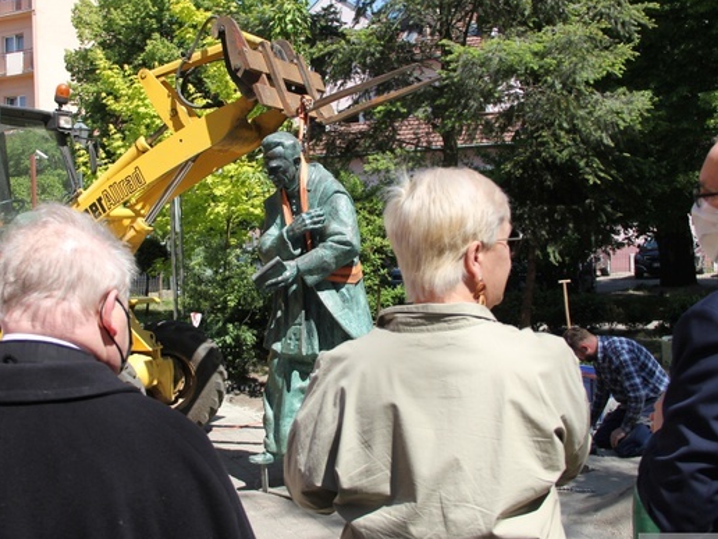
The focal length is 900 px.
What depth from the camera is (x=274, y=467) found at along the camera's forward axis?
6730mm

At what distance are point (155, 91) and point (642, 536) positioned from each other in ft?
17.7

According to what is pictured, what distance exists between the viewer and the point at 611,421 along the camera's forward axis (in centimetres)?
776

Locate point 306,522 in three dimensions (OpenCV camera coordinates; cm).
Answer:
(-33, 157, 561)

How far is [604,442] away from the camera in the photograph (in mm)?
7799

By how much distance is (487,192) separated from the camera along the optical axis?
209cm

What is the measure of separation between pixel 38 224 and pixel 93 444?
19.9 inches

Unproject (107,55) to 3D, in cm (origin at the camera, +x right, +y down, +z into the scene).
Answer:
(-650, -555, 2283)

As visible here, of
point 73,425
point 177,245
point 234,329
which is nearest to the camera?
point 73,425

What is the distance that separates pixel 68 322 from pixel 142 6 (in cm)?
2263

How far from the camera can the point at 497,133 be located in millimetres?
13938

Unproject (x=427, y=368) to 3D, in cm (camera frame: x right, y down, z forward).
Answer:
(15, 21, 194)

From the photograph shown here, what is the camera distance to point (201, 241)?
1269 centimetres

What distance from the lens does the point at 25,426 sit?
1.45 metres

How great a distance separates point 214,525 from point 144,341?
584 cm

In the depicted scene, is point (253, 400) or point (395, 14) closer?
point (253, 400)

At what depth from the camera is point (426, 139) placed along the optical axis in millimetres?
14372

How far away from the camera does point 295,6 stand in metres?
12.7

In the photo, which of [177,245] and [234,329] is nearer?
[177,245]

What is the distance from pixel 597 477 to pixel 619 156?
29.7 ft

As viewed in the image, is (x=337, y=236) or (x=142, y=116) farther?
(x=142, y=116)

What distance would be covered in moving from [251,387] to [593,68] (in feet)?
21.2

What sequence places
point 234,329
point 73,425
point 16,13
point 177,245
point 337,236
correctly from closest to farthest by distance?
1. point 73,425
2. point 337,236
3. point 177,245
4. point 234,329
5. point 16,13
